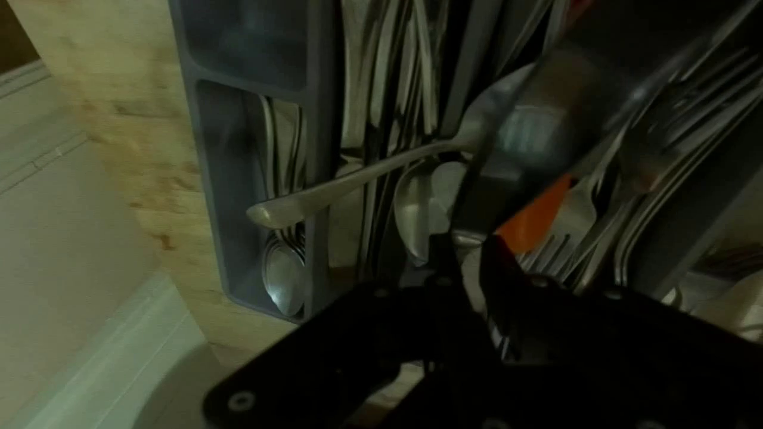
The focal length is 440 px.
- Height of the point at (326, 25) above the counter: 0.04m.
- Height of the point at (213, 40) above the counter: 0.03m.
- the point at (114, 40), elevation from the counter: 0.00m.
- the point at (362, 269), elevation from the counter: 0.02m.
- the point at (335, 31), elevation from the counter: 0.03m.
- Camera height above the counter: 0.21m.
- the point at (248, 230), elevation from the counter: 0.02m.
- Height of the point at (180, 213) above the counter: 0.00m.
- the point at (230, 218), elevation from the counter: 0.03m.
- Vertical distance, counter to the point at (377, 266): 0.02m.
